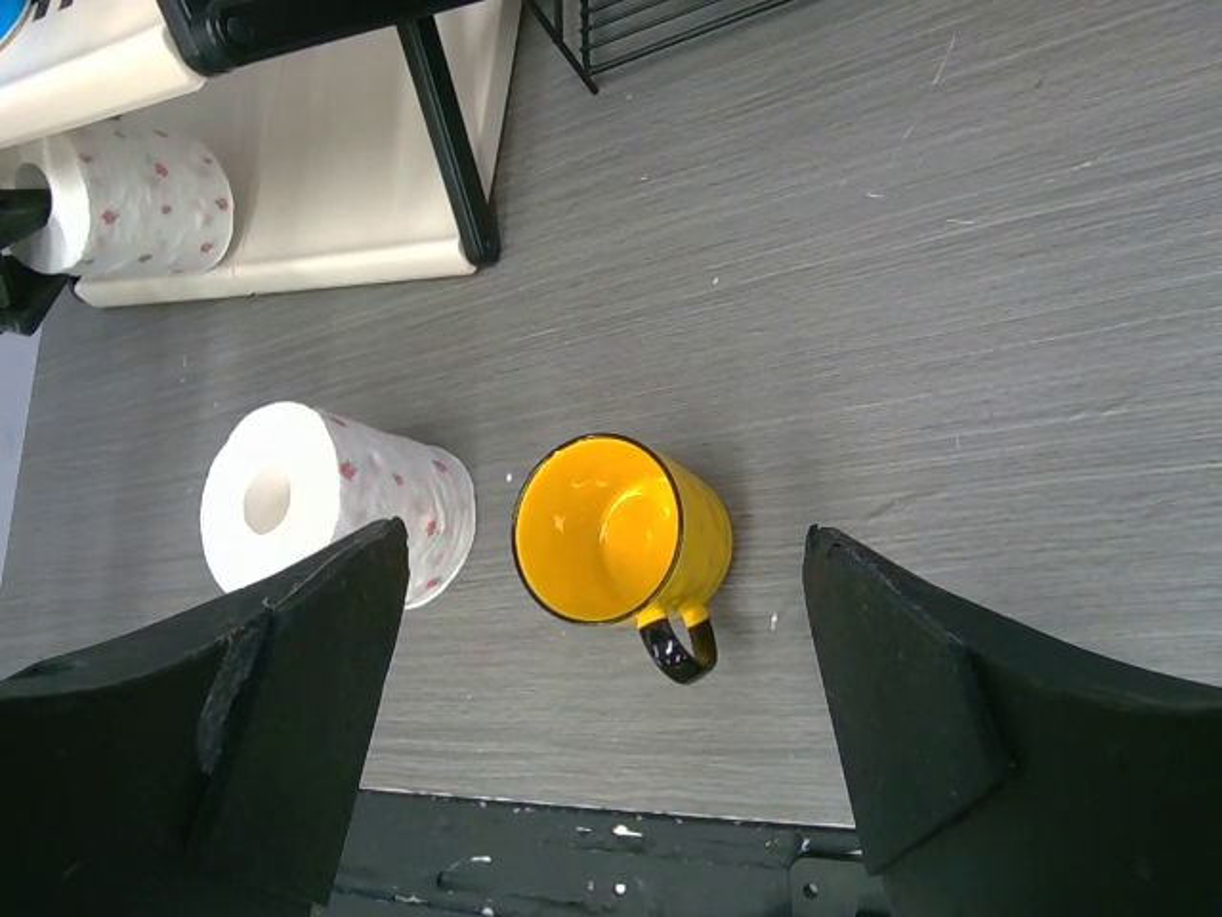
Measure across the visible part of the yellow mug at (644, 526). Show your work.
Real size: about 8.2 cm
Edges: (592, 624), (679, 464)
Size in the image = sqrt((679 - 592)^2 + (624 - 464)^2) = 182 px
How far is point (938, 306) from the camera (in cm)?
37.4
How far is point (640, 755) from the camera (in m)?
0.397
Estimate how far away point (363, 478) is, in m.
0.389
